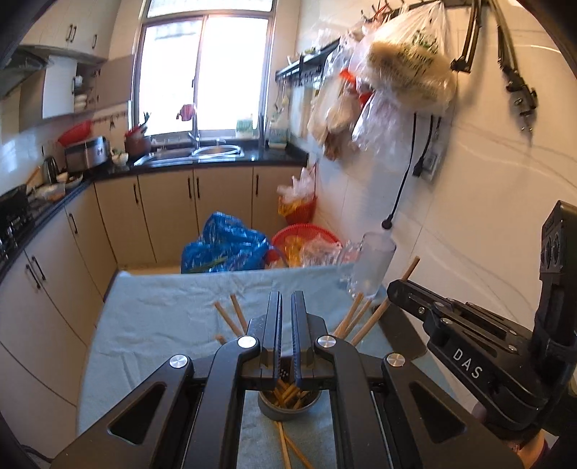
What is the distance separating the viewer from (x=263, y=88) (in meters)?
1.506

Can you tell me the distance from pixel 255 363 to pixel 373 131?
0.645 metres

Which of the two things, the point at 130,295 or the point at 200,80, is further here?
the point at 200,80

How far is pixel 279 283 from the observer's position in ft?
1.742

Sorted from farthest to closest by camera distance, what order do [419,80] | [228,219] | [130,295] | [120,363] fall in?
[228,219]
[130,295]
[419,80]
[120,363]

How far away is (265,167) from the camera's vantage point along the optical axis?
1310mm

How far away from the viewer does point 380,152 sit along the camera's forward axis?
1.874 ft

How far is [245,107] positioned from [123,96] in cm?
108.3

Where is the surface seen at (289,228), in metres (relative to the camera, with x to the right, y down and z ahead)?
(0.011, -0.053, 0.959)

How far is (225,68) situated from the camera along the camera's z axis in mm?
1363

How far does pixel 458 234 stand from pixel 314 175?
0.942 meters

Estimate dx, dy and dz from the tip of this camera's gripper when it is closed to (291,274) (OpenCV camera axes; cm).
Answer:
(1.3, 5.2, 43.0)

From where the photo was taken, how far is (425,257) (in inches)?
21.32

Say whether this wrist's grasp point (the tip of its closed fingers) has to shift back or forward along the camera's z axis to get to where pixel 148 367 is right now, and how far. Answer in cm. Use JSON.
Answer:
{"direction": "forward", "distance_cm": 16.2}

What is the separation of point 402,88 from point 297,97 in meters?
1.183

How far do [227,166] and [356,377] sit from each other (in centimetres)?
133.6

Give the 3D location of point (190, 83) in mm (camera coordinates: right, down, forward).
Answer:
(-788, -1285, 1358)

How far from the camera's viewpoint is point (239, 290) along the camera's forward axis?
0.495 m

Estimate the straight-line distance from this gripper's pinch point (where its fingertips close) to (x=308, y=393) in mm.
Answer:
193

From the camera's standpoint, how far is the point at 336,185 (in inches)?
40.23

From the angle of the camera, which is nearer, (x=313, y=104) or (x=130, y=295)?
(x=130, y=295)

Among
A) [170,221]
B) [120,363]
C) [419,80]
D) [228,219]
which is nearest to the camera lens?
[120,363]

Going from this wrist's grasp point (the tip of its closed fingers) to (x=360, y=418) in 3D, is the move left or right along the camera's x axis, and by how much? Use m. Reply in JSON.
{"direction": "right", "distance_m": 0.021}

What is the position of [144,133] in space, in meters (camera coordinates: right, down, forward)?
(-1.047, -0.786, 1.240)

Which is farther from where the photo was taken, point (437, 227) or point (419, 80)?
point (437, 227)

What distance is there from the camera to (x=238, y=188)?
1335 millimetres

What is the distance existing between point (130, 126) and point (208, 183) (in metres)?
1.006
